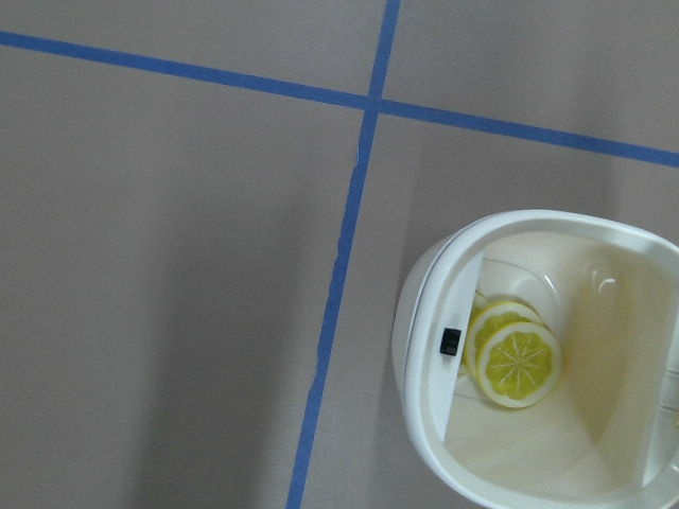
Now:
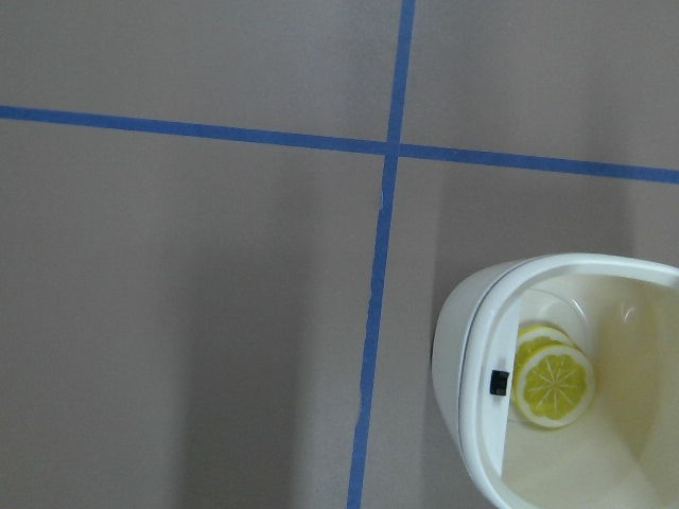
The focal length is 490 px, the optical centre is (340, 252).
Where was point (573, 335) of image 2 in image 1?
[544, 315]
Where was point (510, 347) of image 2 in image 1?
[466, 304]
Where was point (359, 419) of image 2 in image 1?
[313, 383]
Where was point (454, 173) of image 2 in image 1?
[435, 135]
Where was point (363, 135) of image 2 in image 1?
[343, 86]
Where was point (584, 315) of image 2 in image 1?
[556, 294]
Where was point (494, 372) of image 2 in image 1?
[446, 330]
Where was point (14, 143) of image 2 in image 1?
out of view
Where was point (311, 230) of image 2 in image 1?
[280, 182]
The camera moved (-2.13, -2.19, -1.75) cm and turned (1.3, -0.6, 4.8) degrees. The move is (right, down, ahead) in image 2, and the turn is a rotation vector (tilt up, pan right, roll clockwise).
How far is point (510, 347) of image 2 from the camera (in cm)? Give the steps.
In image 1: (466, 304)
Lens distortion: small
With the camera's turn undone = (466, 304) rotated by (-1.3, 0.6, -4.8) degrees = (476, 304)
Disparity in y = 304 - 347 = -43 px
Pixels from centre = 304 - 252 = 52 px
Depth = (focal length · move down - pixels from centre · move ahead) / disparity = (490 · (-2.19) - 52 · (-1.75)) / (-43) = (-1073.1 - (-91)) / (-43) = -982.1 / (-43) = 22.8 cm
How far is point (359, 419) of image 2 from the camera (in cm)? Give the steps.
In image 1: (313, 383)
Lens distortion: small
With the camera's turn undone = (313, 383) rotated by (-1.3, 0.6, -4.8) degrees = (330, 397)
Disparity in x = 330 - 359 = -29 px
Pixels from centre = 330 - 340 = -10 px
Depth = (focal length · move right - pixels from centre · move ahead) / disparity = (490 · (-2.13) - (-10) · (-1.75)) / (-29) = (-1043.7 - 17.5) / (-29) = -1061.2 / (-29) = 36.6 cm
